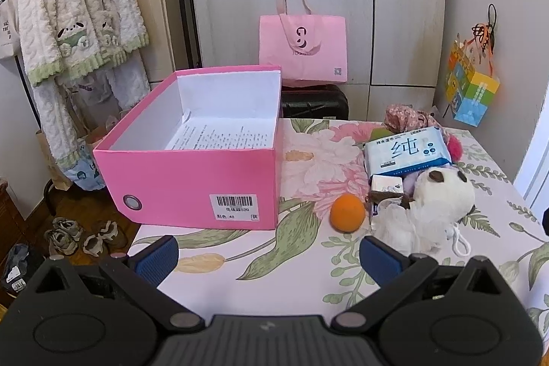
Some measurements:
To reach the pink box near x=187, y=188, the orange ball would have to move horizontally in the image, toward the left.
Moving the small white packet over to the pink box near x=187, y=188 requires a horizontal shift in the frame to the left.
